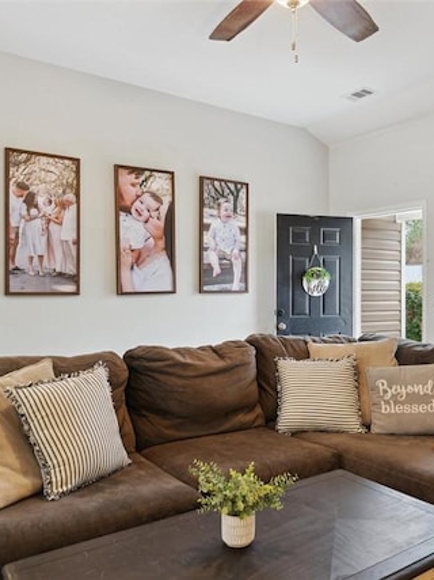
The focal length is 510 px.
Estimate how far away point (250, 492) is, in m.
1.41
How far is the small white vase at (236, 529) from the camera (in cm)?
142.5
